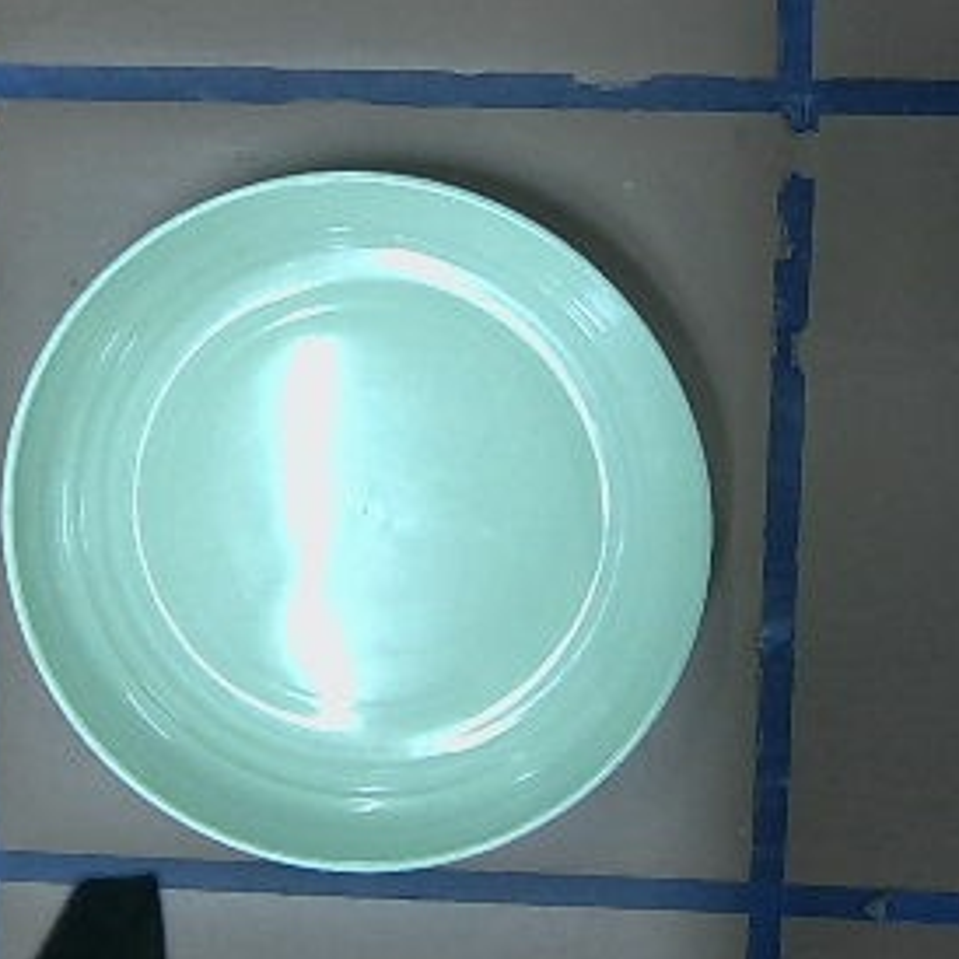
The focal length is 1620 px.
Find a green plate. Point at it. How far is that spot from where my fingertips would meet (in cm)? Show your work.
Where the fingertips would meet: at (645, 905), depth ≈ 16.0 cm
Green plate: at (358, 516), depth ≈ 48.3 cm
Forward = object depth − fingertip depth = 48.3 − 16.0 = 32.3 cm
Right of the fingertips ≈ -6.2 cm
Down from the fingertips ≈ 0.1 cm
Distance = √(forward² + right² + down²) = √(32.3² + (-6.2)² + 0.1²) = 32.9 cm
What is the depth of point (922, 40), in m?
0.460
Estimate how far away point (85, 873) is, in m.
0.505
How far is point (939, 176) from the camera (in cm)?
46.5
